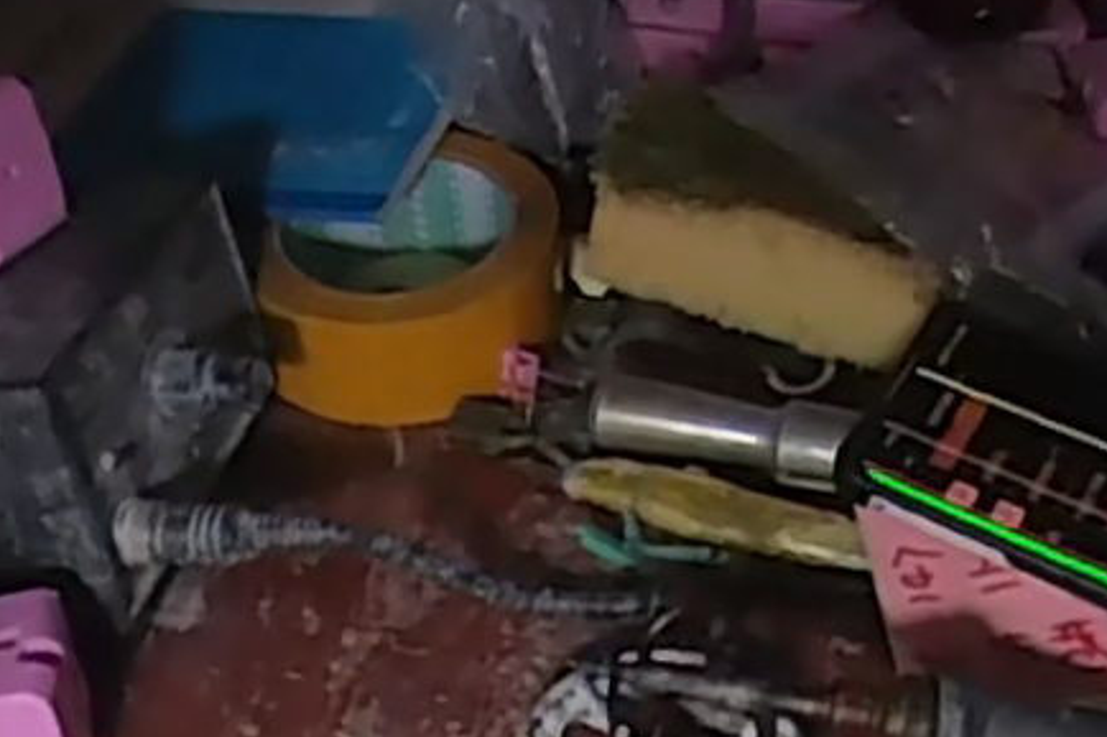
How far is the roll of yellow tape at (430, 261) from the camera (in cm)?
51.0
